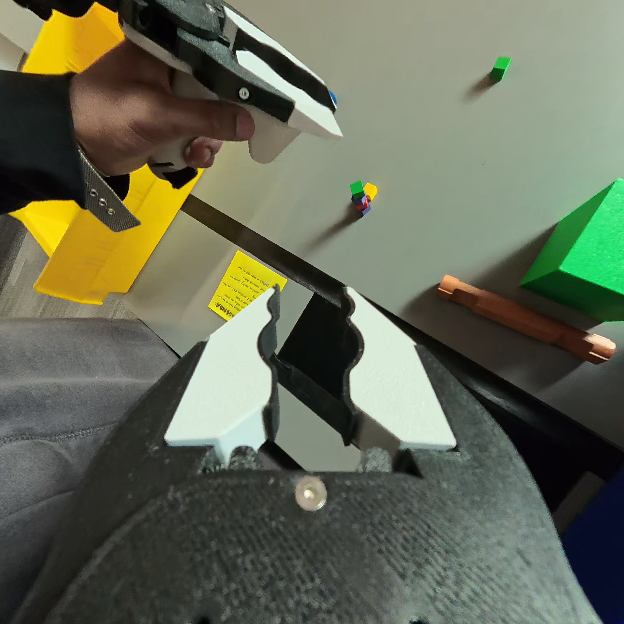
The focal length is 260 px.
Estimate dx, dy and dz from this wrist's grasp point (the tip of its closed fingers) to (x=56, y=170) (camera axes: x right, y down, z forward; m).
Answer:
(-0.159, -0.073, 0.010)

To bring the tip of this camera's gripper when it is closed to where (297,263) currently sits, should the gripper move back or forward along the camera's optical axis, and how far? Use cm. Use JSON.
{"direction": "forward", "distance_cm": 13.3}

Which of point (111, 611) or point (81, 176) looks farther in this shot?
point (81, 176)

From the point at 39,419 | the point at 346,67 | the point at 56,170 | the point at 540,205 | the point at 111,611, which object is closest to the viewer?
the point at 111,611

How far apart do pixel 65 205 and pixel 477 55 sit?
567 mm

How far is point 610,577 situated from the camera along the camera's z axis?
148mm

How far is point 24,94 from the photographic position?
0.486ft

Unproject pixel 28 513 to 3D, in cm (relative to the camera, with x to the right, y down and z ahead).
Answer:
(-17.2, 12.2, 15.9)

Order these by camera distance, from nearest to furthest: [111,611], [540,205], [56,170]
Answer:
[111,611] → [56,170] → [540,205]

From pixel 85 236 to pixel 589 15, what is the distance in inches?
19.50

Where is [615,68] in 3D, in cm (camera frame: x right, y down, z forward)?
(23.9, -19.2, 20.6)

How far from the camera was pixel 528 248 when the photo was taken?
8.53 inches

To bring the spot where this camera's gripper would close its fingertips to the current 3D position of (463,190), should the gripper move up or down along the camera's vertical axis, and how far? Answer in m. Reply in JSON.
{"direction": "up", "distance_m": 0.095}

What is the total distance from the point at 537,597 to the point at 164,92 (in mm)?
248

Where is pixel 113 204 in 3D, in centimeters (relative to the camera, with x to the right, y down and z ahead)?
(-14.2, -7.7, 18.7)

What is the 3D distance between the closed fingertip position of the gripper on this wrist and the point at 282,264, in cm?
14.8

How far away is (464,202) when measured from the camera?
23.6 cm

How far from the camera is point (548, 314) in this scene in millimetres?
209

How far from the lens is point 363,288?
0.855 feet

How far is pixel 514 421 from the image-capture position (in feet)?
0.692

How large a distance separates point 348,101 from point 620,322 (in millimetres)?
312

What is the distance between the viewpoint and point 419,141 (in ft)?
0.829

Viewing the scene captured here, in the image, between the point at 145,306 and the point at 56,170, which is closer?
the point at 56,170

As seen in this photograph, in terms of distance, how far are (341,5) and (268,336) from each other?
1.316 feet

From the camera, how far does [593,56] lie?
21.2cm

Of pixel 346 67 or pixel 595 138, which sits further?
pixel 346 67

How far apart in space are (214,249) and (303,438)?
243 mm
